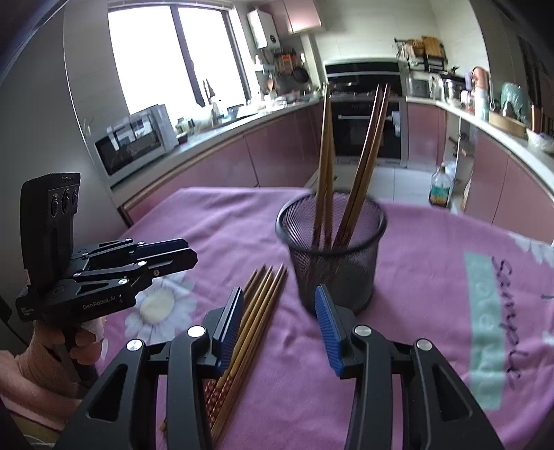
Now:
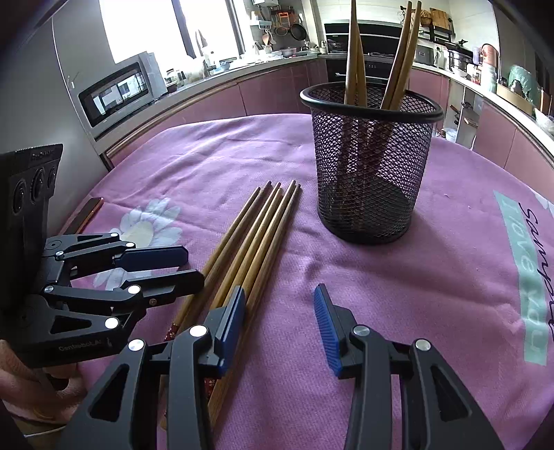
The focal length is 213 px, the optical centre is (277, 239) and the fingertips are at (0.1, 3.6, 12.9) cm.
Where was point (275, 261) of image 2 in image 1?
[263, 332]
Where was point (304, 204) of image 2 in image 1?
[288, 286]
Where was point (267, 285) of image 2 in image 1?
[256, 350]
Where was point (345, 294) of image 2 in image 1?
[310, 358]
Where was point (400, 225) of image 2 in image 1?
[360, 303]
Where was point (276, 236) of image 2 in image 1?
[265, 312]
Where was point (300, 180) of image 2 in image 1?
[287, 264]
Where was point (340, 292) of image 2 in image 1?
[306, 356]
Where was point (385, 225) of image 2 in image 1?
[349, 303]
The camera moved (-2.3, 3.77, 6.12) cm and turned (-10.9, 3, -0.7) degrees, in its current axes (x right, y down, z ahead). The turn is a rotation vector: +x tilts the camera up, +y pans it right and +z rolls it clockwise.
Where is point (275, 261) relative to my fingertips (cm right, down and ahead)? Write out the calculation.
Match in image 1: (263, 332)
Lens distortion: too large to triangulate
Depth ≈ 14.7 cm
Right of the camera = (x − centre x) × depth / focal length = (275 − 277) × 14.7 / 213 = -0.1 cm
Down from the camera = (y − centre y) × depth / focal length = (261 − 239) × 14.7 / 213 = 1.5 cm
Offset = (right, down, depth) − fingertips = (-0.1, 1.5, 14.7) − (0.1, 3.6, 12.9) = (-0.2, -2.1, 1.8) cm
Is that point where the fingertips would close? no
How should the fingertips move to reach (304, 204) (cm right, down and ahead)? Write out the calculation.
Match in image 1: (288, 286)
Lens distortion: small
Without the rotation = (288, 286) rotated by (10.9, -3, 0.7) degrees = (276, 245)
Disparity in y = 245 − 204 = 41 px
Pixels from centre = 245 − 239 = 6 px
Depth = (focal length × move down − pixels from centre × move ahead) / disparity = (213 × 3.77 − 6 × 6.12) / 41 = (803.01 − 36.72) / 41 = 766.29 / 41 = 18.7 cm
Right of the camera = (x − centre x) × depth / focal length = (304 − 277) × 18.7 / 213 = 2.4 cm
Down from the camera = (y − centre y) × depth / focal length = (204 − 239) × 18.7 / 213 = -3.1 cm
Offset = (right, down, depth) − fingertips = (2.4, -3.1, 18.7) − (0.1, 3.6, 12.9) = (2.3, -6.7, 5.8) cm
Is that point where the fingertips would close? no
